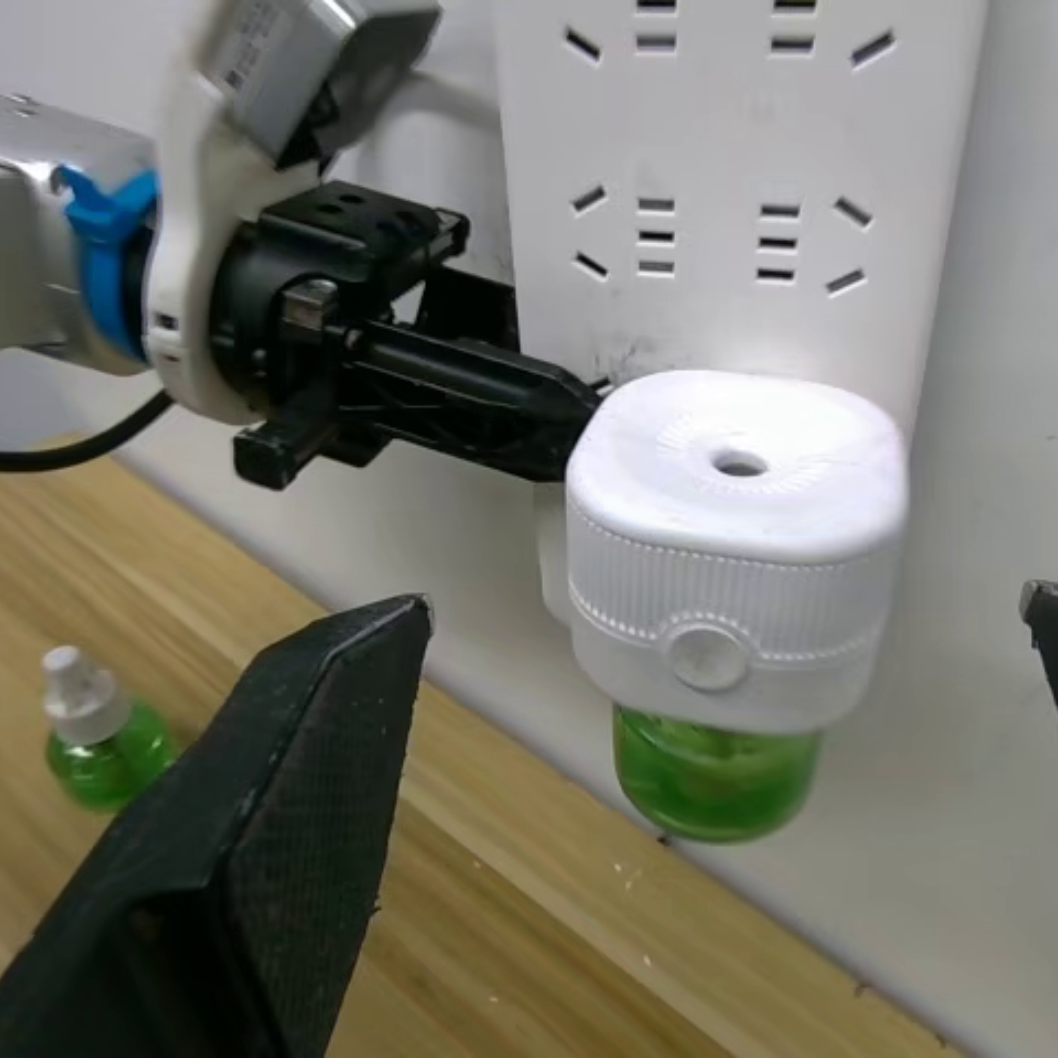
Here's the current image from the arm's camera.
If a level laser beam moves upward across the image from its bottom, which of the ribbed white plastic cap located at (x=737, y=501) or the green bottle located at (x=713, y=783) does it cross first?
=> The green bottle
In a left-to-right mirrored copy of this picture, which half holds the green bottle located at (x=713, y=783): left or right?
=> Left
